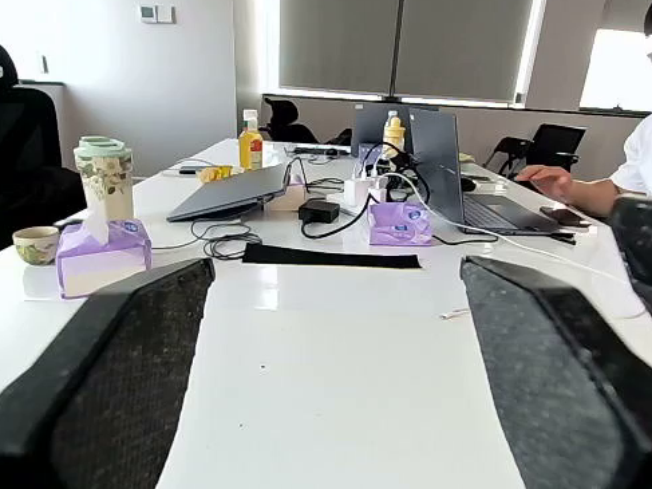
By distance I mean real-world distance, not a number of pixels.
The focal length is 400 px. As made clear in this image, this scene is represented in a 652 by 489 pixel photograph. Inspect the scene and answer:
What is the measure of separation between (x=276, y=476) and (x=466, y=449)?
0.15 meters

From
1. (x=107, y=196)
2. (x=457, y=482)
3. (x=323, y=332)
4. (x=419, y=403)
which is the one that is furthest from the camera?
(x=107, y=196)

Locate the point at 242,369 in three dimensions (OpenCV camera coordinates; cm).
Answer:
(-7.9, 11.8, 38.7)

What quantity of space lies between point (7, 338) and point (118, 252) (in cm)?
13.9

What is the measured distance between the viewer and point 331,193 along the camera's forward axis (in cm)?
104.4

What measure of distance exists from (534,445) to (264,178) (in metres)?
0.88

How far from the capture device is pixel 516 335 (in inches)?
2.81

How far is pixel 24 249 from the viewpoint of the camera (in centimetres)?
55.7

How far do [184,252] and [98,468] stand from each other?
2.000 feet

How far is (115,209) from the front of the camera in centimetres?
70.3

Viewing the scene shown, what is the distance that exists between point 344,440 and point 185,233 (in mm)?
505

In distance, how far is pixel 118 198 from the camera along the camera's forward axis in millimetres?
700

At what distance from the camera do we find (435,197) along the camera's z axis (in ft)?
3.03

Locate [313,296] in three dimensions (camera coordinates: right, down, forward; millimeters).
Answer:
(-16, 69, 532)

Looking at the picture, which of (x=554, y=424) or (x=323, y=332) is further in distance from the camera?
(x=323, y=332)

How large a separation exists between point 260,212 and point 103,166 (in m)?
0.30

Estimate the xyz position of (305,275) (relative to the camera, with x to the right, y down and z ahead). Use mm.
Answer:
(-29, 45, 594)

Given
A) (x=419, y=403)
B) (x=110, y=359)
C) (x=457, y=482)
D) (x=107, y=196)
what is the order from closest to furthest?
(x=110, y=359)
(x=457, y=482)
(x=419, y=403)
(x=107, y=196)

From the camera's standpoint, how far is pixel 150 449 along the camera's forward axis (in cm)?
7.0

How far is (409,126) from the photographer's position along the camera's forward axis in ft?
4.74

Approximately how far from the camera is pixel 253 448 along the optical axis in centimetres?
30.5

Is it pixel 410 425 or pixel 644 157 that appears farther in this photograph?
pixel 644 157

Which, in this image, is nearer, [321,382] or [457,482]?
[457,482]
